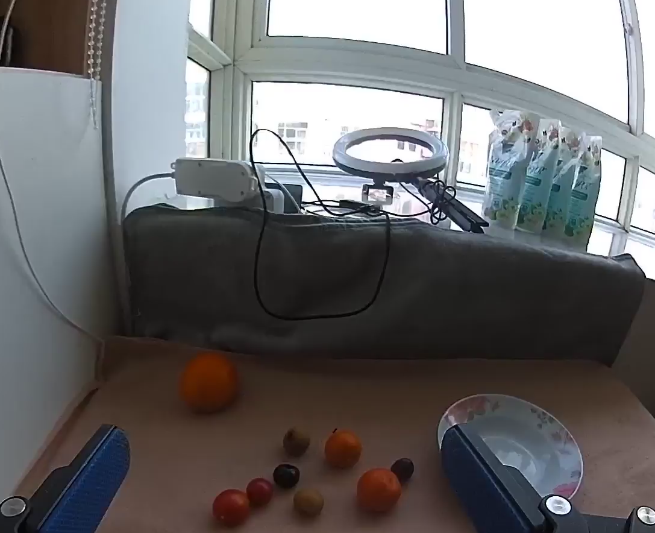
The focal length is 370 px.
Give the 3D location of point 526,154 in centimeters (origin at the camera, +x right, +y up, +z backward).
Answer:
(35.5, 20.8, -57.4)

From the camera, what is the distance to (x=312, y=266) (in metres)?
0.439

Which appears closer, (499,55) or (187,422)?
(187,422)

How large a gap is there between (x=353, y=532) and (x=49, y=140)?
47.4cm

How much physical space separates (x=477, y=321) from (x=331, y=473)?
11.12 inches

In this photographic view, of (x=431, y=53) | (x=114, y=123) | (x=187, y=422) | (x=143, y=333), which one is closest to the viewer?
(x=187, y=422)

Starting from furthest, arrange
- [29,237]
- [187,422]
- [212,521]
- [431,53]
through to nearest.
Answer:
[431,53] > [187,422] > [29,237] > [212,521]

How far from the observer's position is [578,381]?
0.472m

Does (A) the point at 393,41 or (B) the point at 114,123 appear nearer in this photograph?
(B) the point at 114,123

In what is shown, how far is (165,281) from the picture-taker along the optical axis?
1.488 ft

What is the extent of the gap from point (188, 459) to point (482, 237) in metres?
0.441

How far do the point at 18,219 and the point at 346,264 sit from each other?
362mm

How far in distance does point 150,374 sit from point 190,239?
0.182 m

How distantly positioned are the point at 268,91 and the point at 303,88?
0.115 meters

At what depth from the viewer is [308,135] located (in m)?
1.177

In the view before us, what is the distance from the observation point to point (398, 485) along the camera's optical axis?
0.283 meters

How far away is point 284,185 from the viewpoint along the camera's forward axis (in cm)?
49.8

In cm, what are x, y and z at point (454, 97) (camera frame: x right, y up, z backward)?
(42.7, 56.7, -109.5)

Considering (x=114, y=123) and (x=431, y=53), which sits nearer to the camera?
(x=114, y=123)

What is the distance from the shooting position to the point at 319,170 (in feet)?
3.855

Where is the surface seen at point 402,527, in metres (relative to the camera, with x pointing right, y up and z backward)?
(0.072, -0.221, -0.259)

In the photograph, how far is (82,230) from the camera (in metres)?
0.368

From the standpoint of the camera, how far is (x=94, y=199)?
38.9cm
